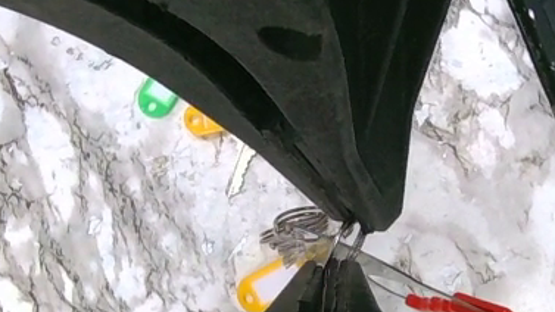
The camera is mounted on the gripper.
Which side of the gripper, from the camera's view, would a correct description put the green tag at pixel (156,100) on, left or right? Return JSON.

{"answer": "left"}

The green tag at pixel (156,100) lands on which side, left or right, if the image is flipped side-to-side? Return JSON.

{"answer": "right"}

